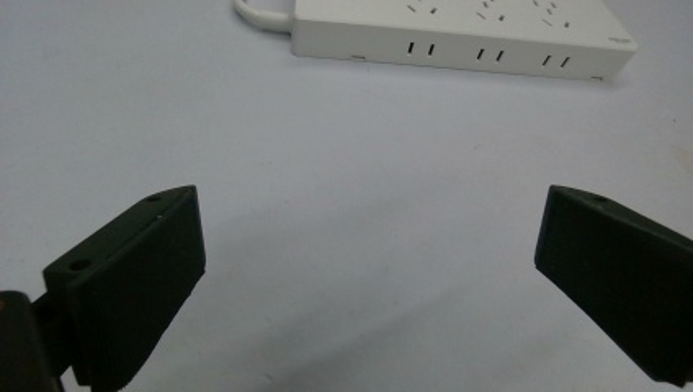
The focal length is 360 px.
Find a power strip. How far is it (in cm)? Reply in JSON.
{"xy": [466, 38], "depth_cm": 20.8}
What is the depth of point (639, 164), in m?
0.196
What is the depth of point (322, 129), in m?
0.184
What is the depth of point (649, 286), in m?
0.068
